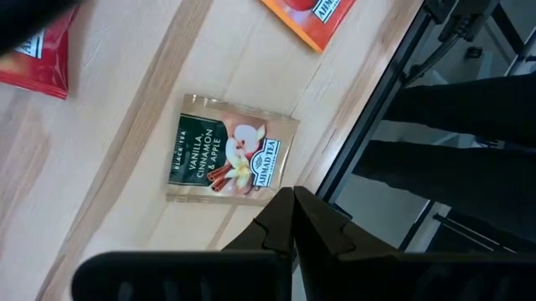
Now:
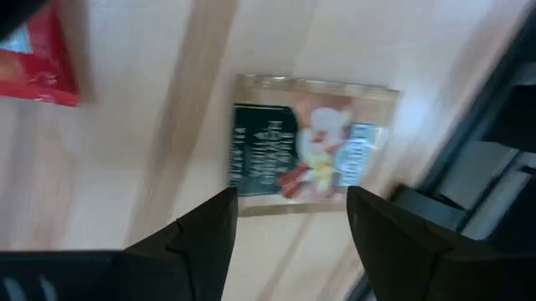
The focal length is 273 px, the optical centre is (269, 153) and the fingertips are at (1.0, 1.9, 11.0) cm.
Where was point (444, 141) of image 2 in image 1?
[331, 160]
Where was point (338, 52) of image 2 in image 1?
[257, 89]
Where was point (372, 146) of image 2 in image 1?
[278, 157]
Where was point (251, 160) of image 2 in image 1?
[190, 156]
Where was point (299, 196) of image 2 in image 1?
[223, 189]
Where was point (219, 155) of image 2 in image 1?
[165, 150]
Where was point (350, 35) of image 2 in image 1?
[265, 79]
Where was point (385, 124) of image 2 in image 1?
[288, 142]
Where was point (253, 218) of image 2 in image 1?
[188, 204]
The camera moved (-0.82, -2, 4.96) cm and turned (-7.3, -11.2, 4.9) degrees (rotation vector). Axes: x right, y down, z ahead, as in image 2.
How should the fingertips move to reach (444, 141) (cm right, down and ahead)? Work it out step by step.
Same point in image 1: (331, 160)
Lens distortion: small
Corrected for the turn = (331, 160) rotated by (7.3, 11.2, -4.9) degrees = (390, 116)
Parallax in x = 390 − 444 = -54 px
Pixels from centre = 390 − 269 = 121 px
Depth = (focal length × move right − pixels from centre × move ahead) ÷ parallax = (273 × (-0.82) − 121 × 4.96) ÷ (-54) = (-223.86 − 600.16) ÷ (-54) = -824.02 ÷ (-54) = 15.3 cm
Right of the camera = (x − centre x) × depth ÷ focal length = (444 − 269) × 15.3 ÷ 273 = 9.8 cm
Down from the camera = (y − centre y) × depth ÷ focal length = (141 − 153) × 15.3 ÷ 273 = -0.7 cm
From the fingertips = (right, down, depth) − fingertips = (9.8, -0.7, 15.3) − (1.0, 1.9, 11.0) = (8.8, -2.6, 4.3) cm
Between the fingers? no
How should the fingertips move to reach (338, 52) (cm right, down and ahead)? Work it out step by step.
Same point in image 1: (257, 89)
Lens distortion: small
Corrected for the turn = (257, 89) rotated by (7.3, 11.2, -4.9) degrees = (304, 49)
Parallax in x = 304 − 338 = -34 px
Pixels from centre = 304 − 269 = 35 px
Depth = (focal length × move right − pixels from centre × move ahead) ÷ parallax = (273 × (-0.82) − 35 × 4.96) ÷ (-34) = (-223.86 − 173.6) ÷ (-34) = -397.46 ÷ (-34) = 11.7 cm
Right of the camera = (x − centre x) × depth ÷ focal length = (338 − 269) × 11.7 ÷ 273 = 3.0 cm
Down from the camera = (y − centre y) × depth ÷ focal length = (52 − 153) × 11.7 ÷ 273 = -4.3 cm
From the fingertips = (right, down, depth) − fingertips = (3.0, -4.3, 11.7) − (1.0, 1.9, 11.0) = (2.0, -6.2, 0.7) cm
Between the fingers? no
